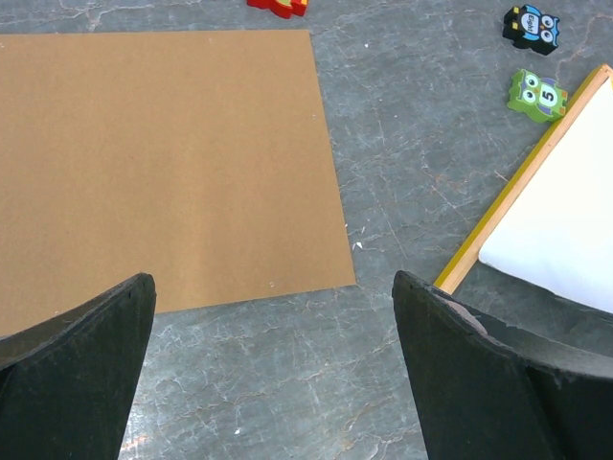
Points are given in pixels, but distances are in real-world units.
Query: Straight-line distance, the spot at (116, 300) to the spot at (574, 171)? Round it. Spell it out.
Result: Fifty-eight centimetres.
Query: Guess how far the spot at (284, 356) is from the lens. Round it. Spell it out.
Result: Forty-one centimetres.
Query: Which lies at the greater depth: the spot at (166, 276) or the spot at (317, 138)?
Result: The spot at (317, 138).
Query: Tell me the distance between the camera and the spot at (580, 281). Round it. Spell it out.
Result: Fifty-one centimetres.
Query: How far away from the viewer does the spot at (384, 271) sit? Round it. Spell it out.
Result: Forty-five centimetres.
